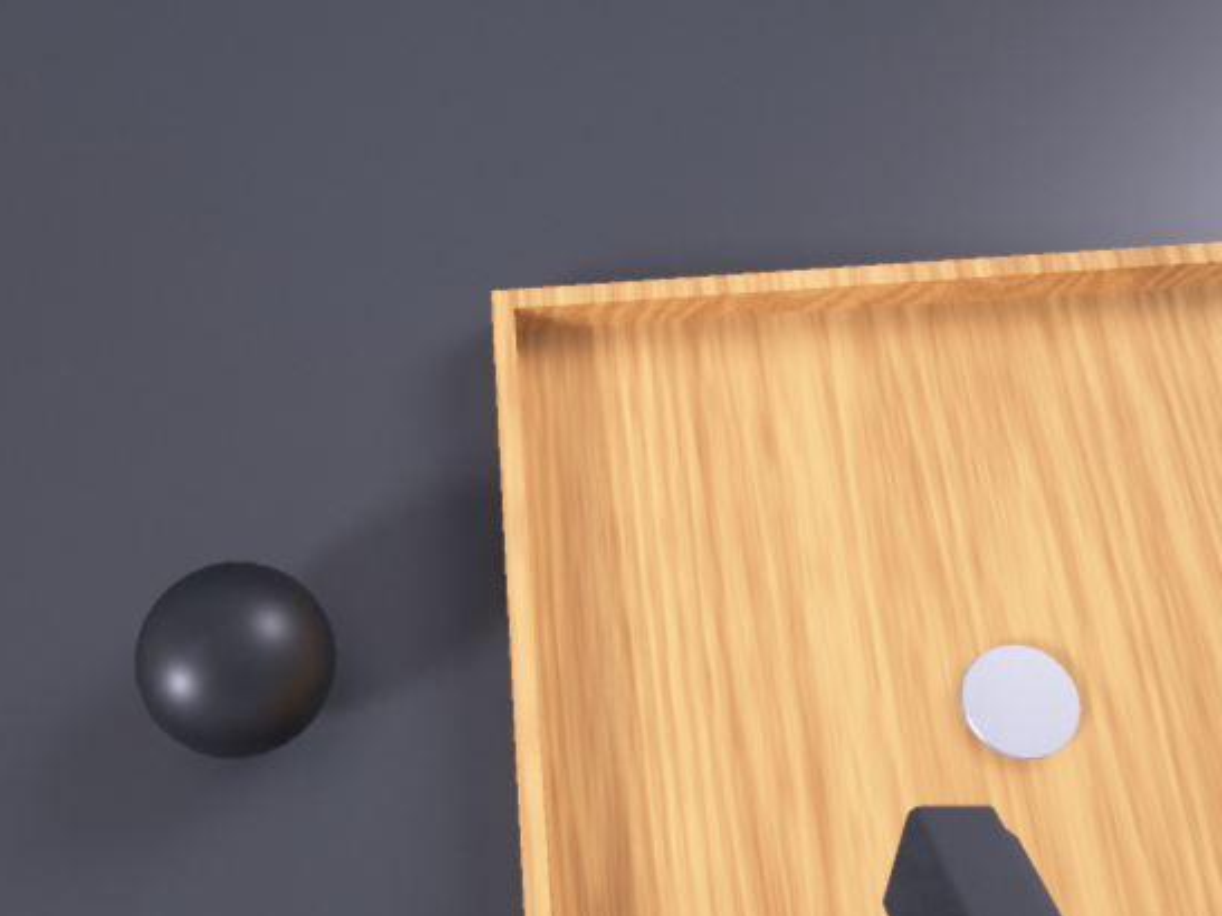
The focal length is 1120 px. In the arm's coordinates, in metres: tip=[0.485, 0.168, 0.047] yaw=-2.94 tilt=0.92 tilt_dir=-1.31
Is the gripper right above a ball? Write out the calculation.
Ball: pixel (235, 660)
Spot straight below the gripper: (461, 909)
Offset right in the image ≈ -0.039 m
Offset up in the image ≈ 0.044 m
Image right, in the arm's axes = (cos(yaw), sin(yaw)) = (cos(-2.94), sin(-2.94)) = (-0.980, -0.200)
Image up, in the arm's axes = (-sin(yaw), cos(yaw)) = (0.200, -0.980)
Move = offset right × image right + offset up × image up = -0.039 × (-0.980, -0.200) + 0.044 × (0.200, -0.980) = (0.047, -0.035) m
Goal = tip + move = (0.485, 0.168) + (0.047, -0.035) = (0.532, 0.133) m
Distance to move = √(0.047² + (-0.035)²) = 0.059 m
Lined up (within 0.02 m)? 0.059 ≥ 0.02, so no
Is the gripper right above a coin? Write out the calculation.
Coin: pixel (1019, 702)
Spot straight below the gripper: (461, 909)
Offset right in the image ≈ 0.117 m
Offset up in the image ≈ 0.039 m
Image right, in the arm's axes = (cos(yaw), sin(yaw)) = (cos(-2.94), sin(-2.94)) = (-0.980, -0.200)
Image up, in the arm's axes = (-sin(yaw), cos(yaw)) = (0.200, -0.980)
Move = offset right × image right + offset up × image up = 0.117 × (-0.980, -0.200) + 0.039 × (0.200, -0.980) = (-0.107, -0.062) m
Goal = tip + move = (0.485, 0.168) + (-0.107, -0.062) = (0.378, 0.106) m
Distance to move = √((-0.107)² + (-0.062)²) = 0.124 m
Lined up (within 0.02 m)? 0.124 ≥ 0.02, so no
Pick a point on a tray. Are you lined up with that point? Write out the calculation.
Tray: pixel (827, 628)
Spot straight below the gripper: (461, 909)
Offset right in the image ≈ 0.080 m
Offset up in the image ≈ 0.056 m
Image right, in the arm's axes = (cos(yaw), sin(yaw)) = (cos(-2.94), sin(-2.94)) = (-0.980, -0.200)
Image up, in the arm's axes = (-sin(yaw), cos(yaw)) = (0.200, -0.980)
Move = offset right × image right + offset up × image up = 0.080 × (-0.980, -0.200) + 0.056 × (0.200, -0.980) = (-0.067, -0.071) m
Goal = tip + move = (0.485, 0.168) + (-0.067, -0.071) = (0.418, 0.097) m
Distance to move = √((-0.067)² + (-0.071)²) = 0.098 m
Lined up (within 0.02 m)? 0.098 ≥ 0.02, so no
